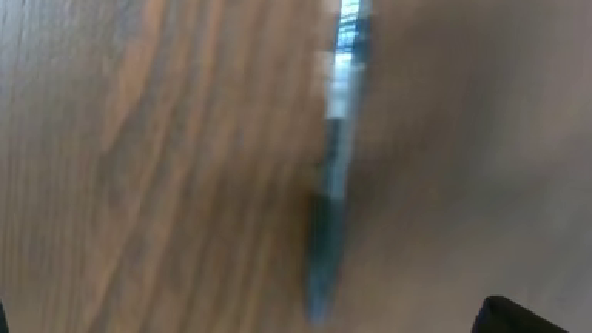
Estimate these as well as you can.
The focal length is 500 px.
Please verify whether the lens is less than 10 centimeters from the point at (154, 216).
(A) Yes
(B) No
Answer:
(B)
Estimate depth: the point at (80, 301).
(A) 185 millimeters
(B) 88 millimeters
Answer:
(A)
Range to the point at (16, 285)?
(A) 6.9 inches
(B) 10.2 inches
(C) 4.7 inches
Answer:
(A)
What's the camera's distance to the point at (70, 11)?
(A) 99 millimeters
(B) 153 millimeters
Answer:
(B)
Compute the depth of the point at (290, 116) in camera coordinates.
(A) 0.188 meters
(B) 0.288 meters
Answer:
(A)
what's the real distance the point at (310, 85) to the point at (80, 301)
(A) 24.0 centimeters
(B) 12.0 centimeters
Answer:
(B)
